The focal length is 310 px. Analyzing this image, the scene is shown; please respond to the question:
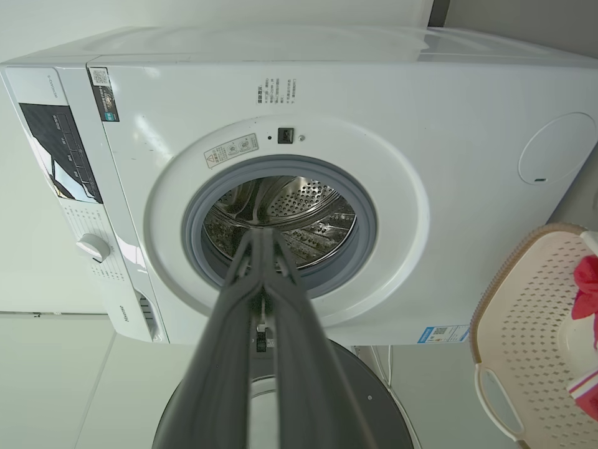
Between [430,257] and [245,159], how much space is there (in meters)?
0.374

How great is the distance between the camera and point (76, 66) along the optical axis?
327 mm

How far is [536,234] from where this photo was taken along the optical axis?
44.6cm

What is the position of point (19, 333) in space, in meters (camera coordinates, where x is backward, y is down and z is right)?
(-1.231, 0.502, -1.275)

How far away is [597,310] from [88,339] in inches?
62.32

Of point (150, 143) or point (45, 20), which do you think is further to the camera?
point (45, 20)

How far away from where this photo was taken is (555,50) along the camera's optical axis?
537 mm

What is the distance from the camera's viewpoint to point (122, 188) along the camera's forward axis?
0.432 metres

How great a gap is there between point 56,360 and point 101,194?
3.898 ft

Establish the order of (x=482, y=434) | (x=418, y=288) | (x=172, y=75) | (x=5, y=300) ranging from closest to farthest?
(x=172, y=75), (x=418, y=288), (x=482, y=434), (x=5, y=300)

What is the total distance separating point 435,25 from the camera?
34.90 inches

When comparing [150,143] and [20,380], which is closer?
[150,143]

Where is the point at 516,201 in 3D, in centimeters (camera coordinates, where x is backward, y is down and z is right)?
(-53.0, -3.7, 34.5)

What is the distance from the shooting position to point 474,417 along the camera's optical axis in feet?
2.611

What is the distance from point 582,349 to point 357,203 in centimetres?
42.4

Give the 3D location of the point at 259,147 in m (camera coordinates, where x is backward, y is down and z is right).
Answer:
(-0.437, -0.111, -0.058)

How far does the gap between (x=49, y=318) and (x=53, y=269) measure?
327mm

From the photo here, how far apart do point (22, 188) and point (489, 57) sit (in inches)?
52.74

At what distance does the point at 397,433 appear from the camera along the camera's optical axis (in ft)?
1.908

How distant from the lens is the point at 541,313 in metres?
0.554

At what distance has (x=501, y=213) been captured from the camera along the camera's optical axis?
54.1 cm

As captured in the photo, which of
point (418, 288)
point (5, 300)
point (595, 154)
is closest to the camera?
point (595, 154)
